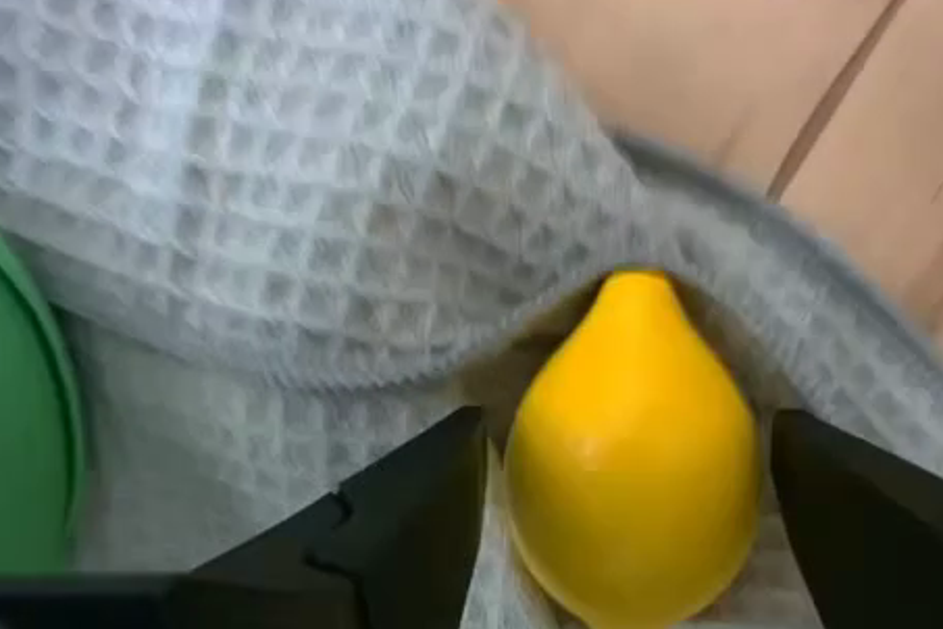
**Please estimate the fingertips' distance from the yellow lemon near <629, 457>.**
7 mm

